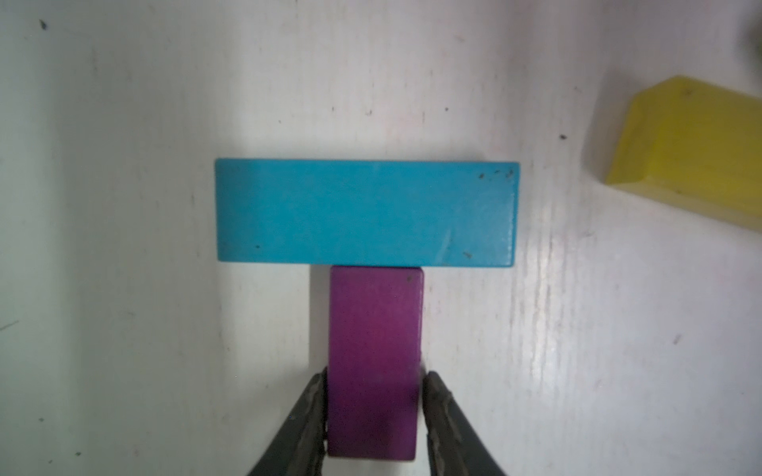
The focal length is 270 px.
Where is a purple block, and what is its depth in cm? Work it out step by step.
Pixel: (374, 330)
Edge pixels: (328, 362), (420, 364)
Size in pixels = √((420 - 328)² + (364 - 362)²) = 92 px
Real size ≈ 2.9 cm
Depth = focal length · real size / size in pixels = 270 · 2.9 / 92 = 8.5 cm
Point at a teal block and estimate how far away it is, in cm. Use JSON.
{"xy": [366, 212], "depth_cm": 7.8}
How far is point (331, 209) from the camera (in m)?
0.079
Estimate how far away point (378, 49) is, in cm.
8.7
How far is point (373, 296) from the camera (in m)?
0.083
